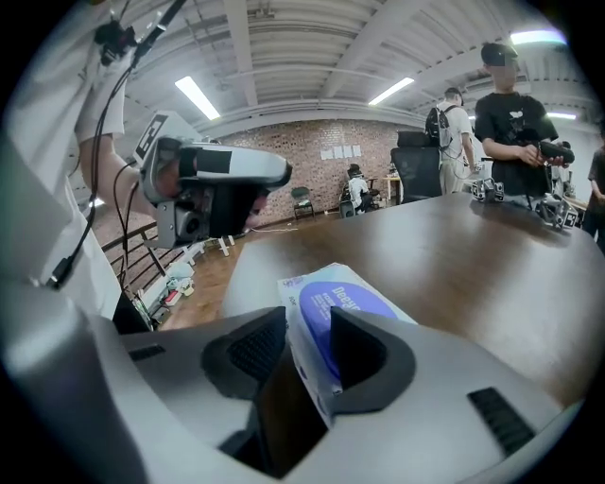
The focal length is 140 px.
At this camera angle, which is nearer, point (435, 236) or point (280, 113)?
point (435, 236)

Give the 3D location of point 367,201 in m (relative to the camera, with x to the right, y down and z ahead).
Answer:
(1.260, -0.748, 2.662)

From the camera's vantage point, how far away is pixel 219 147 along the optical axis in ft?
0.319

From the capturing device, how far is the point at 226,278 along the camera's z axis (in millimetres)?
1902

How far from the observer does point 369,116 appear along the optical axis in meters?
2.958

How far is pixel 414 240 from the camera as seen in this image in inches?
10.37

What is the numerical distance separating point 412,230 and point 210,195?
1.356 feet

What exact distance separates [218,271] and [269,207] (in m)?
1.971

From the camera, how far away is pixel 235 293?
0.229 metres

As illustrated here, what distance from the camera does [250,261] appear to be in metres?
0.332

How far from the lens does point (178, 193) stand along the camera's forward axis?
0.122 meters

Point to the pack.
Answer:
[331,303]

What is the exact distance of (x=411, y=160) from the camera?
953mm

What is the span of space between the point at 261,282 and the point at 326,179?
3685 millimetres

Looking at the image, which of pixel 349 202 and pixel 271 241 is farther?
pixel 349 202

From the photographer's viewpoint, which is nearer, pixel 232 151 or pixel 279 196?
pixel 232 151

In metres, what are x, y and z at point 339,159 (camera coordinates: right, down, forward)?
(0.928, -2.076, 3.363)

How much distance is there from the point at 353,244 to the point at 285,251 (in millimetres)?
159
